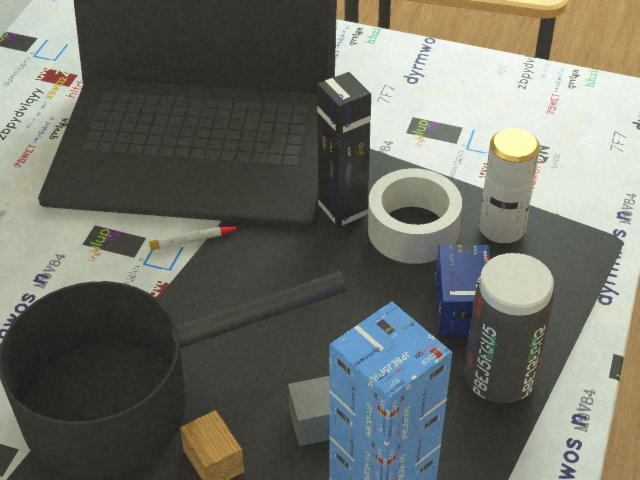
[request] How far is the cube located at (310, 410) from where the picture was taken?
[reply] 1.09 m
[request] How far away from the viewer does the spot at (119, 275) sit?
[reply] 1.28 m
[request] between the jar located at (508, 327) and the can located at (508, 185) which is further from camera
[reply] the can
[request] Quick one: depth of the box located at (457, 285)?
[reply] 1.19 m
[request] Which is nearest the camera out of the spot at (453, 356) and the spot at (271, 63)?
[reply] the spot at (453, 356)
